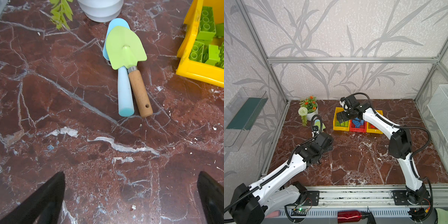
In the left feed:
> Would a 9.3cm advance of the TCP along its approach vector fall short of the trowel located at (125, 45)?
Yes
